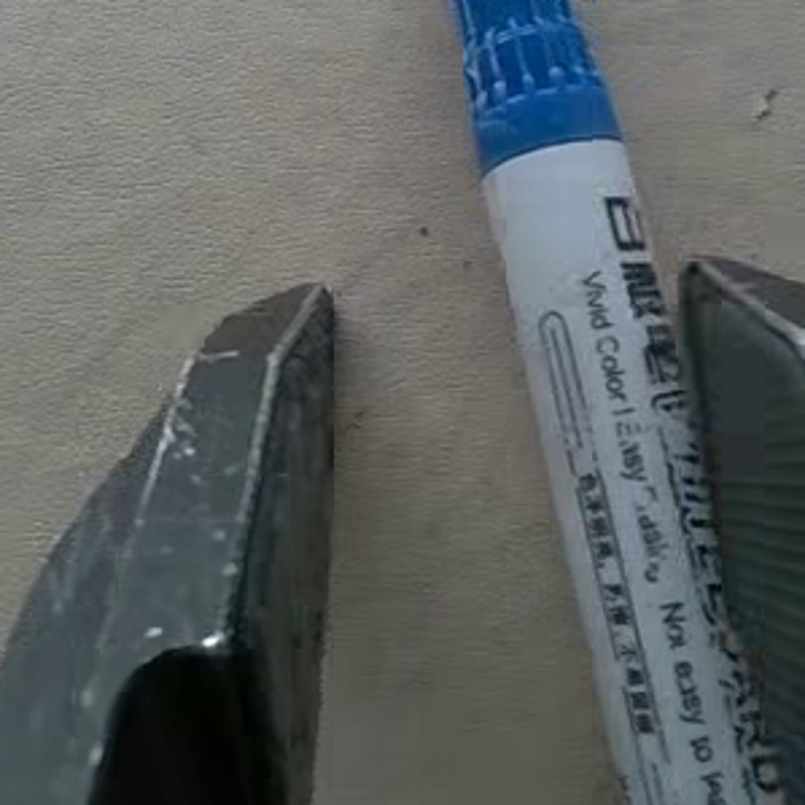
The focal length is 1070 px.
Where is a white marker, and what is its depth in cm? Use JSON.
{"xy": [693, 757], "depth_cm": 8.2}
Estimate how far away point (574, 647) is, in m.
0.097
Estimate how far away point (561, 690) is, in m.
0.096
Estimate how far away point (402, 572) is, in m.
0.099
